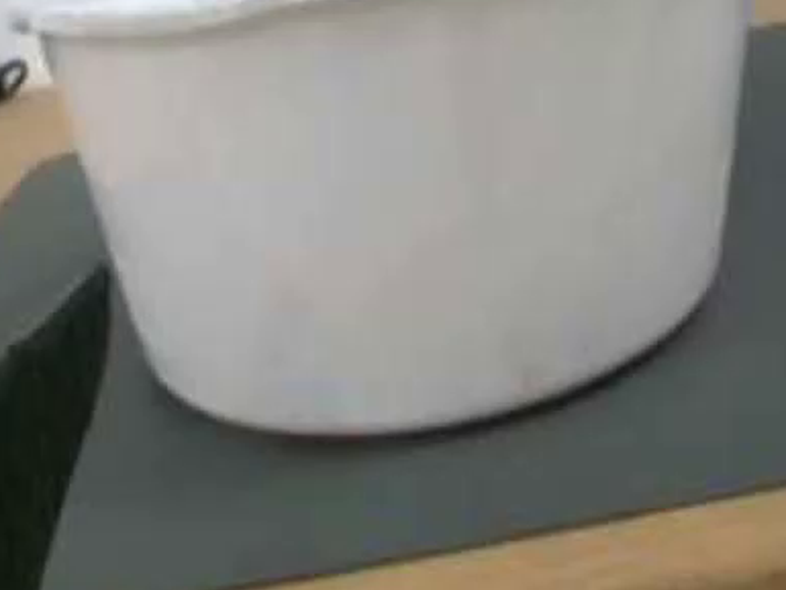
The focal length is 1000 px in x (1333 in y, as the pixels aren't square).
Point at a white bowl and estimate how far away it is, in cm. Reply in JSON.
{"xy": [409, 137], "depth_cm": 22.3}
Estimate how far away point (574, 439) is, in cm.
25.2
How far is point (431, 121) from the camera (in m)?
0.222
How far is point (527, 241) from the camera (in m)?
0.239
